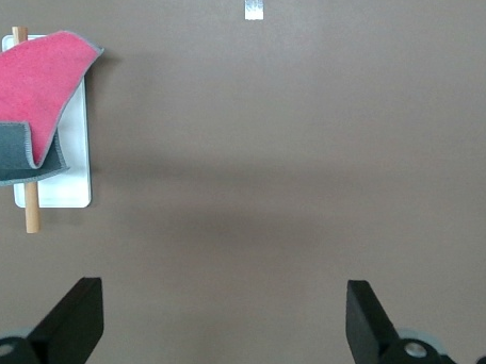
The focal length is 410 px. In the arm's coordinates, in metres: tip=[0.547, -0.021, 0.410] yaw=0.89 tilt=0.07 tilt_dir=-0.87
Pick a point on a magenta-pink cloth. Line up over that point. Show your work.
Magenta-pink cloth: at (28, 83)
Where the gripper would land: (249, 127)
Gap right in the image ~ -0.245 m
Gap up in the image ~ 0.072 m
Image right, in the arm's axes = (cos(yaw), sin(yaw)) = (cos(0.89), sin(0.89)) = (0.629, 0.777)
Image up, in the arm's axes = (-sin(yaw), cos(yaw)) = (-0.777, 0.629)
Move = gap right * image right + gap up * image up = -0.245 * (0.629, 0.777) + 0.072 * (-0.777, 0.629) = (-0.210, -0.145) m
Goal = tip + move = (0.547, -0.021) + (-0.210, -0.145) = (0.337, -0.166) m
Distance to move = sqrt((-0.210)**2 + (-0.145)**2) = 0.255 m
Lined up already (within 0.02 m)? 0.255 >= 0.02, so no
